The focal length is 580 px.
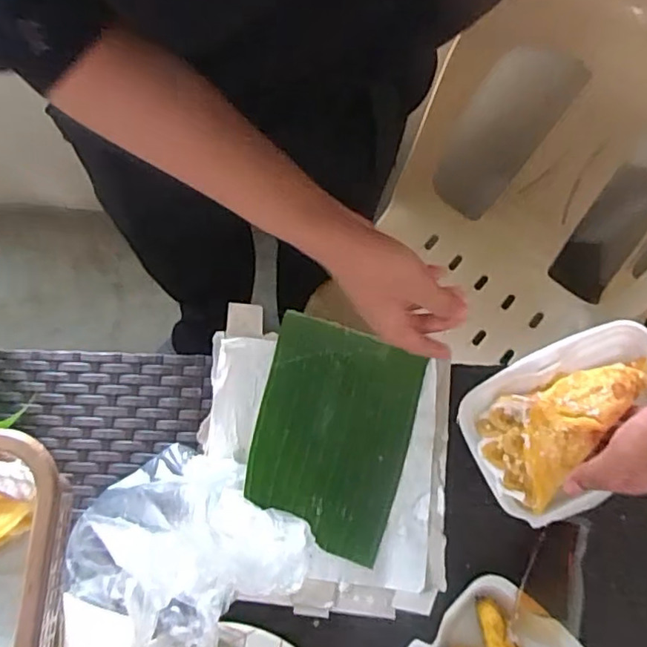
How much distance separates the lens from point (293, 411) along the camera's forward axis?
20.35 inches

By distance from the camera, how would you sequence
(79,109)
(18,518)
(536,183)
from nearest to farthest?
(79,109) < (18,518) < (536,183)

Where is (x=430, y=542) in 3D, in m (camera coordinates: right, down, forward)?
(0.088, 0.180, 0.478)

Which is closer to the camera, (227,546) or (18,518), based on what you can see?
(227,546)

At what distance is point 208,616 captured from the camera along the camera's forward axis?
426 mm

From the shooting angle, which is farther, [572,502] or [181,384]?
[181,384]

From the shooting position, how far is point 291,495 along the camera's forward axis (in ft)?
1.607

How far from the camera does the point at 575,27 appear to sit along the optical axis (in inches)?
24.42

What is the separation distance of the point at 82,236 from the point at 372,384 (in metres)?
1.018

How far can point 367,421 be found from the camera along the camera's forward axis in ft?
1.686

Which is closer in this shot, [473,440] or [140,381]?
[473,440]

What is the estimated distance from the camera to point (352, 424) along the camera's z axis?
20.24 inches

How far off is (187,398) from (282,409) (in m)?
0.090

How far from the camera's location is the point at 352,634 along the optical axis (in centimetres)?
47.8

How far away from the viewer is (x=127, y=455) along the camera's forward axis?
1.698 feet

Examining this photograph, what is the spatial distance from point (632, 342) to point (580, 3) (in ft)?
1.196

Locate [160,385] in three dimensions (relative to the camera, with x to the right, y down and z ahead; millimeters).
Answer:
(-152, 58, 537)

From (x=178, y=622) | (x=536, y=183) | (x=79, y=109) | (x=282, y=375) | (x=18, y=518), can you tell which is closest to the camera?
(x=79, y=109)

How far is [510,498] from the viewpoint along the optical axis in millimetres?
472

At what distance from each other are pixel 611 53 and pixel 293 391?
1.647 feet

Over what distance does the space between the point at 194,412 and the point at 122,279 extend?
0.899m

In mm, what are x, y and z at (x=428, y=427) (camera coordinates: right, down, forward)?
(91, 91, 507)

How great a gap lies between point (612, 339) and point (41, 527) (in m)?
0.465
